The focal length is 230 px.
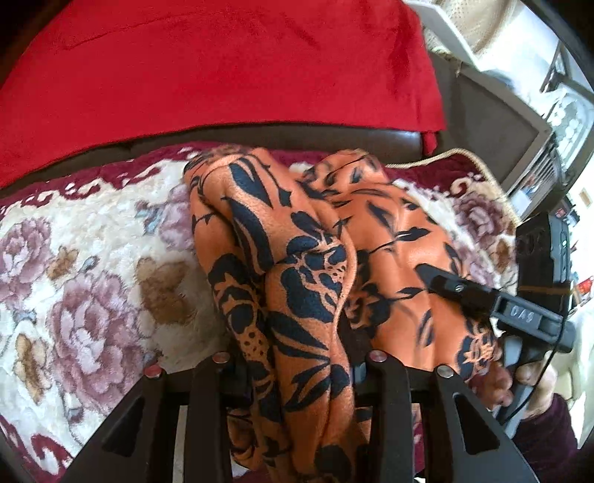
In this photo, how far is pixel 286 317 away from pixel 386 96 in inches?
18.18

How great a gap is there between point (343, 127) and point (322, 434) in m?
0.442

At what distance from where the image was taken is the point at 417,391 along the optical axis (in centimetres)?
6.8

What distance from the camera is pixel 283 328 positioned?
0.254 feet

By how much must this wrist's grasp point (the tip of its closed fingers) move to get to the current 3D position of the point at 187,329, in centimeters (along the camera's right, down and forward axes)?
(-8.7, 2.5, 2.8)

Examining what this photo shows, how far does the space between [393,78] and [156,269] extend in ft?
1.672

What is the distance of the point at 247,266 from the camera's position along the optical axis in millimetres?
90

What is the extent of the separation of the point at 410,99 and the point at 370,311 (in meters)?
0.472

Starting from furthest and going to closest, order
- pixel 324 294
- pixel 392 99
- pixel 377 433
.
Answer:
pixel 392 99 → pixel 324 294 → pixel 377 433

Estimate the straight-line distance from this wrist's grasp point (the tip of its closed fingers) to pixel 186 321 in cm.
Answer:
9.6

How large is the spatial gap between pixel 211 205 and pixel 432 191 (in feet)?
1.601

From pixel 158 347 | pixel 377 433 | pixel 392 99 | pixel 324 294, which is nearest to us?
pixel 377 433

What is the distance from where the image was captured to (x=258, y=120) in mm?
313

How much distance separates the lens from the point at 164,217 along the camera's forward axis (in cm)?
20.8

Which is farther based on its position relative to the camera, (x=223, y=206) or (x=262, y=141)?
(x=262, y=141)

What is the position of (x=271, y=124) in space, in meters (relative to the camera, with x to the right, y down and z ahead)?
(-0.043, -0.219, 0.337)

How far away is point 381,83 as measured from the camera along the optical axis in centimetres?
32.4

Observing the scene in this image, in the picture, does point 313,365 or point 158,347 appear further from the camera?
point 158,347

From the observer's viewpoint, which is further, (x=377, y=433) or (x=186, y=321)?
(x=186, y=321)

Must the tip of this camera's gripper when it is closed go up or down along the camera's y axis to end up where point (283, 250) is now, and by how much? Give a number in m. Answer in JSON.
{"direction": "up", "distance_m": 0.036}

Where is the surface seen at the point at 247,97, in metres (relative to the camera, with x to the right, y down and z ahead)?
(-0.077, -0.244, 0.285)

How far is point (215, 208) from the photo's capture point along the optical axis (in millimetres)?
93

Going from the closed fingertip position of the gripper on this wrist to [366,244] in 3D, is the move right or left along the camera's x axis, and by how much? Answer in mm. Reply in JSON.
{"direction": "right", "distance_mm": 41}

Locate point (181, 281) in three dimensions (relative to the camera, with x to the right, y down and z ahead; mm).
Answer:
(-101, 23, 180)

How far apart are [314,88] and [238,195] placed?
33.8 cm

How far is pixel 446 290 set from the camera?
129mm

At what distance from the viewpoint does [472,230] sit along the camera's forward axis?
0.380m
